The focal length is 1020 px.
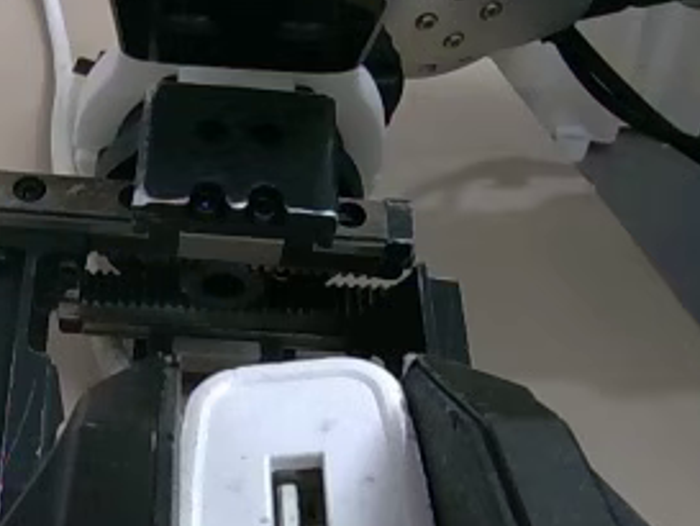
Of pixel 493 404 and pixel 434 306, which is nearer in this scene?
pixel 493 404

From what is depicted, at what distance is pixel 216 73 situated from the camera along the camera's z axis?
19.0 centimetres

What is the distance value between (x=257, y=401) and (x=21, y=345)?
95 mm

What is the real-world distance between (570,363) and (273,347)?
8.2 centimetres

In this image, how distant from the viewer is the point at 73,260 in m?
0.193

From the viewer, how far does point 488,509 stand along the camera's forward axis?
0.244 ft

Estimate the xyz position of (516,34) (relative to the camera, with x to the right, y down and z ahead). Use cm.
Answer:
(4.3, -6.0, 28.3)

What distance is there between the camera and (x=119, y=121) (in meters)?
0.211

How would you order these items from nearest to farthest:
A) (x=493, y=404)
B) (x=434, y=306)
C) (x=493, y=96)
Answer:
(x=493, y=404), (x=434, y=306), (x=493, y=96)

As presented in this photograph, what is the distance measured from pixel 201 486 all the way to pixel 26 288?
0.108m

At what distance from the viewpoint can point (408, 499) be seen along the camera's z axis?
8.7 centimetres

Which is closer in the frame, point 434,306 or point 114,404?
point 114,404

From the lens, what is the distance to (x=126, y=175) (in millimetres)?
206

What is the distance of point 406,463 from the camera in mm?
90

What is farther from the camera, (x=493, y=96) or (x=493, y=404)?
(x=493, y=96)

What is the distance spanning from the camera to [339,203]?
0.191 metres

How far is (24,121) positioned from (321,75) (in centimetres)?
17.8

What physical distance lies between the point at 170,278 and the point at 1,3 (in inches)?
10.79

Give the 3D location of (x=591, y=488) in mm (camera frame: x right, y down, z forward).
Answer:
(17, 16, 74)

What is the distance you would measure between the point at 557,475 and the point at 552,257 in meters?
0.225

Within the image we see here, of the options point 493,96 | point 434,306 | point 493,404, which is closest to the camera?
point 493,404

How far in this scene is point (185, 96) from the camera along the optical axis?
18.8 cm

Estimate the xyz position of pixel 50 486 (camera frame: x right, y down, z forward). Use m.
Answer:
(-0.022, 0.017, 0.073)
